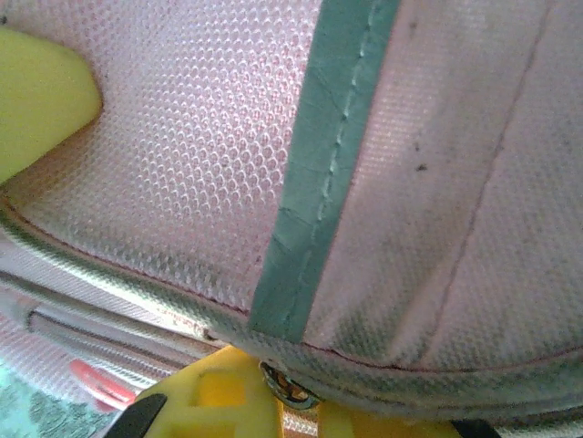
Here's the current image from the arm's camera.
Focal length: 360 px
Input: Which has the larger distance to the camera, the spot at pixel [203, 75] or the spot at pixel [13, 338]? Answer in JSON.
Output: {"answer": "spot at pixel [13, 338]"}
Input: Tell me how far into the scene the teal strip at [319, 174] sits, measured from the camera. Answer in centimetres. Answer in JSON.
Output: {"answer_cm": 6.8}
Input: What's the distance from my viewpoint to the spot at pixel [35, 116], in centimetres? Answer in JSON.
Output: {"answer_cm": 7.0}
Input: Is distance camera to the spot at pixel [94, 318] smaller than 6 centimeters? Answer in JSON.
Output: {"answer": false}
